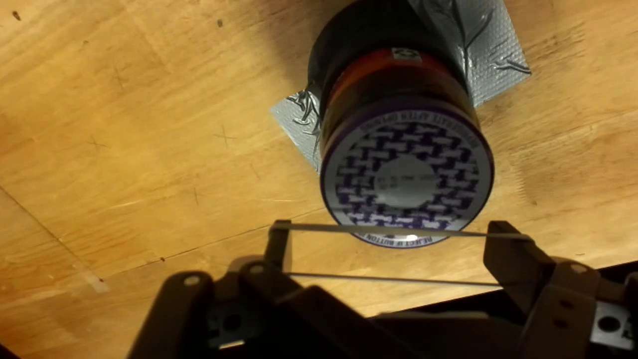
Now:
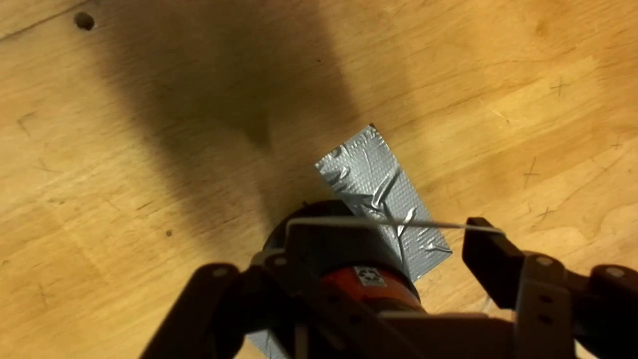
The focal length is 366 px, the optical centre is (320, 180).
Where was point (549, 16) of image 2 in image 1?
out of view
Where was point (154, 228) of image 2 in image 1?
[205, 16]
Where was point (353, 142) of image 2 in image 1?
out of view
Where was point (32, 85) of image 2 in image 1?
out of view
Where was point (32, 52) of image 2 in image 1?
out of view
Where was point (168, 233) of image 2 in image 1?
[219, 23]
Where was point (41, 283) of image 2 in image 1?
[116, 66]
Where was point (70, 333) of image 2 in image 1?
[145, 119]
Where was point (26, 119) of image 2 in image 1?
out of view
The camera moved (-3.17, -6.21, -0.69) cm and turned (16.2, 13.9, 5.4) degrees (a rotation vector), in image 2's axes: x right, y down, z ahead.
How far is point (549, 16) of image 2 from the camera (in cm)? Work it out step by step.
Match in image 1: out of view, so can't triangulate
Depth by eye ~ 25.0 cm
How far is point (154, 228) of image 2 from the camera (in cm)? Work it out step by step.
Match in image 1: (205, 16)
Lens distortion: small
Without the rotation = (205, 16) rotated by (-16.2, -13.9, -5.4) degrees = (100, 134)
Shift in y = 134 - 228 = -94 px
Pixels from centre = 134 - 180 = -46 px
Depth = (focal length * move down - pixels from centre * move ahead) / shift = (366 * (-6.21) - (-46) * (-0.69)) / (-94) = (-2272.86 - 31.74) / (-94) = -2304.6 / (-94) = 24.5 cm
